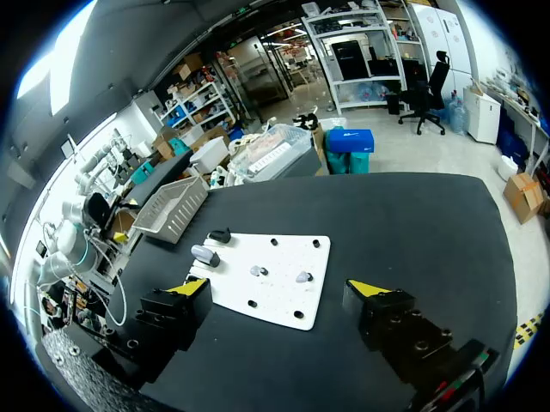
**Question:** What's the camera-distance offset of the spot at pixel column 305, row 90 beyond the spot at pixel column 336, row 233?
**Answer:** About 412.8 centimeters

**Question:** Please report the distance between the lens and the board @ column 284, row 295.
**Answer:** About 26.1 centimeters

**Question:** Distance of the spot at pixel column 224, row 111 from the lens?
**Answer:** About 306.8 centimeters

